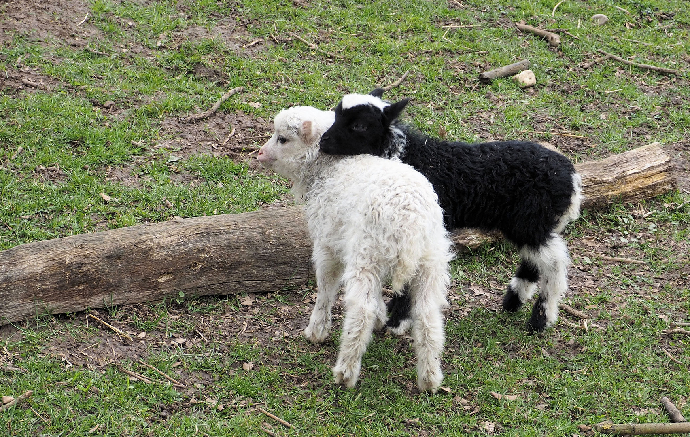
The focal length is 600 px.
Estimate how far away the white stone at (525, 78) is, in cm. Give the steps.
Edges: (513, 81), (533, 71)
Actual size ≈ 34.2 cm
Size in pixels = √((533 - 513)² + (81 - 71)²) = 22 px
Distance from the camera = focal length · actual size / size in pixels = 600 · 34.2 / 22 = 932.7 cm
